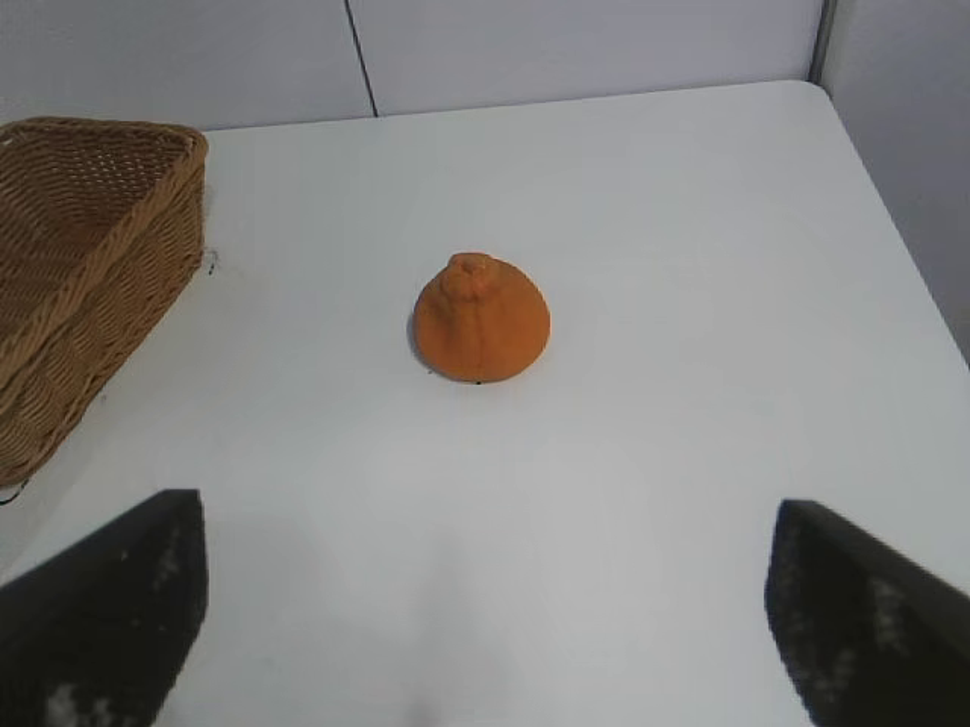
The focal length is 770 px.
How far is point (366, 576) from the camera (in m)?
0.429
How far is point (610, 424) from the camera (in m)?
0.486
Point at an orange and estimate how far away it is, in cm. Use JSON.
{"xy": [481, 318], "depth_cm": 49.9}
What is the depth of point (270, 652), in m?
0.404
